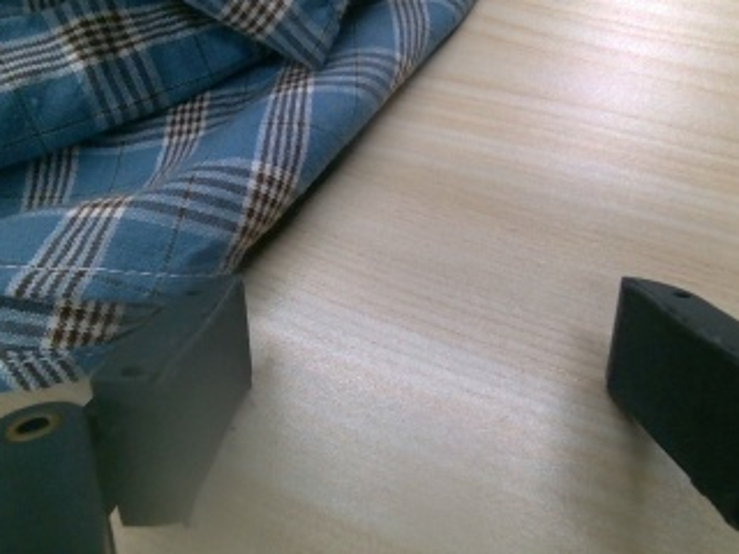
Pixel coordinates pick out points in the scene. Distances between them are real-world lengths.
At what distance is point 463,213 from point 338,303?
0.044 m

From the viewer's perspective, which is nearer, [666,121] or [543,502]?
[543,502]

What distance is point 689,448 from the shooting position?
75 mm

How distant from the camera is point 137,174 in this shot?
0.471 ft

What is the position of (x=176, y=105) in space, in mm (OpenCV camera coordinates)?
(-58, -52, 154)

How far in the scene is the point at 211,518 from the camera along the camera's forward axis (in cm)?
10.7

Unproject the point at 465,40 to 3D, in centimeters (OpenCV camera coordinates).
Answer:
(3.4, -8.3, 17.3)

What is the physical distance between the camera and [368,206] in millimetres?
143

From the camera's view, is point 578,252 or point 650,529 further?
point 578,252

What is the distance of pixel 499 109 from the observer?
15.7 centimetres

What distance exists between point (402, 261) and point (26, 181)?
0.350 feet

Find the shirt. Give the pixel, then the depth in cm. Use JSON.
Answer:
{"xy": [105, 148], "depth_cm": 14.8}

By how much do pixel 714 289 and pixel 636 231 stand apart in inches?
0.94

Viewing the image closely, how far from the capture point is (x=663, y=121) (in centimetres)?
15.3

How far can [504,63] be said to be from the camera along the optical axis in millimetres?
167

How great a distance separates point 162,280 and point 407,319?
5.8cm

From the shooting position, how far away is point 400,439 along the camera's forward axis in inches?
4.42
